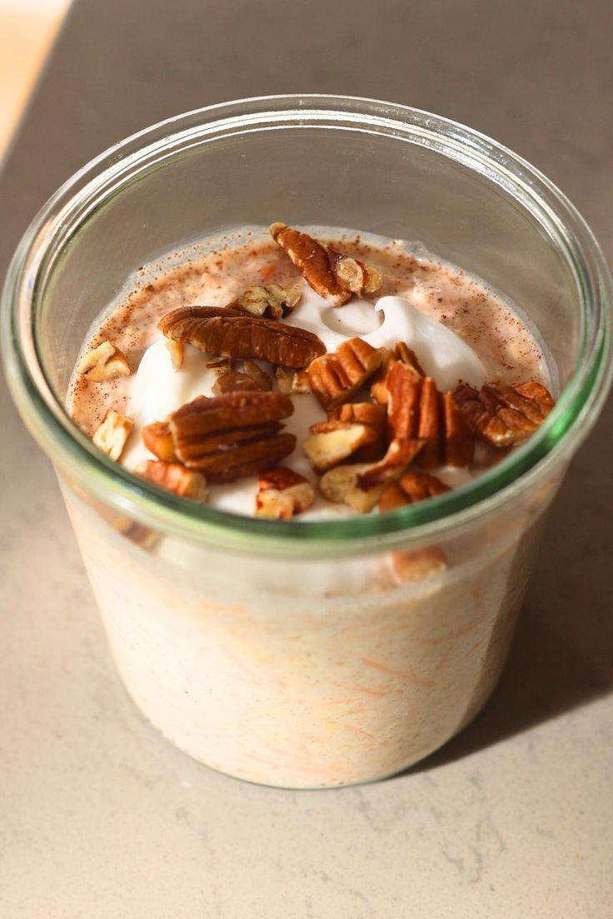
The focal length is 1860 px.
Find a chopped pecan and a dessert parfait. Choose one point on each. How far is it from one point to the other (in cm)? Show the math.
Chopped pecan: at (241, 335), depth ≈ 31.3 cm
Dessert parfait: at (310, 448), depth ≈ 29.7 cm
Offset across the image ≈ 2.2 cm
Depth offset = 31.3 − 29.7 = 1.6 cm
Total distance = √(offset across the image² + depth offset²) = √(2.2² + 1.6²) = 2.7 cm
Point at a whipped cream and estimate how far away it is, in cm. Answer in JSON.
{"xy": [334, 332], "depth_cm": 32.3}
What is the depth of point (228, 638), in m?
0.295
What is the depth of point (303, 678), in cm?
30.2
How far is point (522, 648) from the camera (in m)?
0.366
